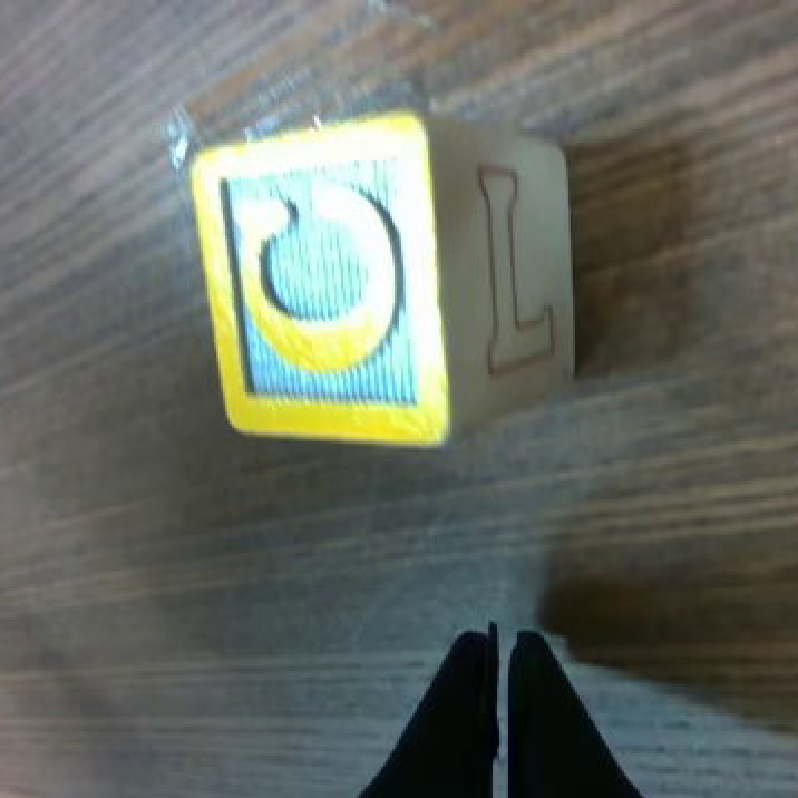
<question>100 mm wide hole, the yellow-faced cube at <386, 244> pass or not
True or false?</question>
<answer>true</answer>
